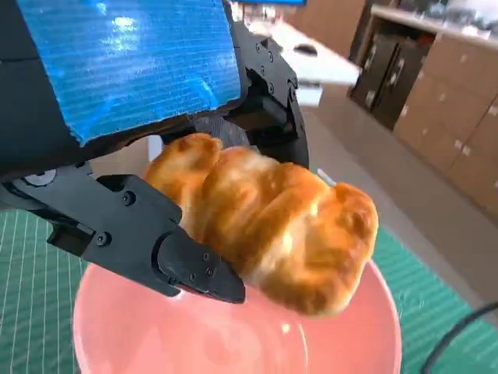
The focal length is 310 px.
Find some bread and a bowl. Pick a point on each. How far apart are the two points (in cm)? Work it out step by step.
Bread: at (272, 230), depth ≈ 11.4 cm
Bowl: at (125, 334), depth ≈ 19.1 cm
Difference in the image plane ≈ 11.6 cm
Depth difference = 19.1 - 11.4 = 7.7 cm
Straight-line distance = √(difference in the image plane² + depth difference²) = √(11.6² + 7.7²) = 13.9 cm
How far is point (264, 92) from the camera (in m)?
0.121
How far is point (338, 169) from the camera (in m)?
1.985
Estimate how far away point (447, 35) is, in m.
1.919
